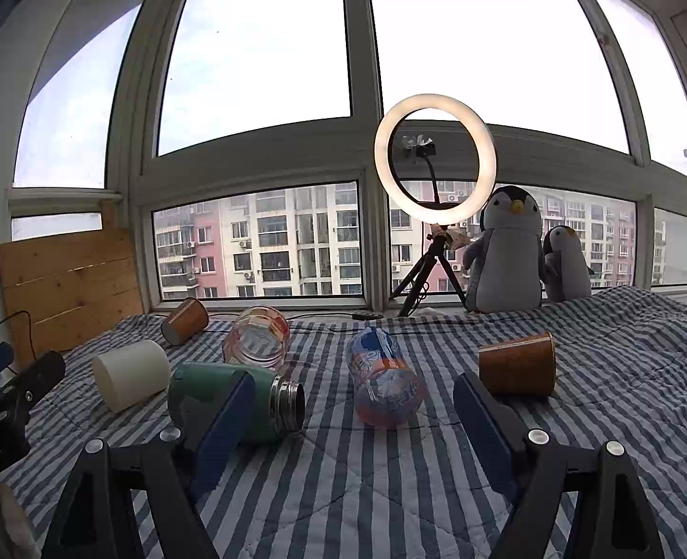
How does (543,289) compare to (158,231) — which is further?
(158,231)

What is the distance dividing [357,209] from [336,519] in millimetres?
651

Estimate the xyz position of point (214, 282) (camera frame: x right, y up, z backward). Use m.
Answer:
(-0.374, -0.006, -0.809)

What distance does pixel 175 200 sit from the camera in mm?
730

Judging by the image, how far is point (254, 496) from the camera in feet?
0.56

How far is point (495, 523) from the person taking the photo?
0.13 metres

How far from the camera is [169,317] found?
0.49 meters

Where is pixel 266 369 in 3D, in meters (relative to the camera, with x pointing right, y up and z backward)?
(-0.072, -0.081, -0.259)

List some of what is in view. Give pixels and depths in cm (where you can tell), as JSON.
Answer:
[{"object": "blue-orange printed cup", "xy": [383, 379], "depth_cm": 25.5}, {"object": "green flask", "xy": [200, 385], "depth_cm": 22.8}, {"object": "cream cup", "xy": [131, 374], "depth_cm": 27.2}, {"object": "clear orange-printed jar", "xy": [256, 336]}, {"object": "tripod", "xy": [440, 241], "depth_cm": 57.6}]

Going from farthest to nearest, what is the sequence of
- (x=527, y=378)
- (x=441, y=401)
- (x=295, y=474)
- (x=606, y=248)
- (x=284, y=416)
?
(x=606, y=248) > (x=441, y=401) > (x=527, y=378) > (x=284, y=416) > (x=295, y=474)

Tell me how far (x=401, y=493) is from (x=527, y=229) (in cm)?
58.2

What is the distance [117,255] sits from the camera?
0.67m

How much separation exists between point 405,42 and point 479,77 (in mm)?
214

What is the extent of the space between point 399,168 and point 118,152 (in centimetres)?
84.8

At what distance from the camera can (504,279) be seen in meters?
0.56

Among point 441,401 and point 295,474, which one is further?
point 441,401

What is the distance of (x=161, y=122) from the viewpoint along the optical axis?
0.70 meters

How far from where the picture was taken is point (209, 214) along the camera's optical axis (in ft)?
2.52
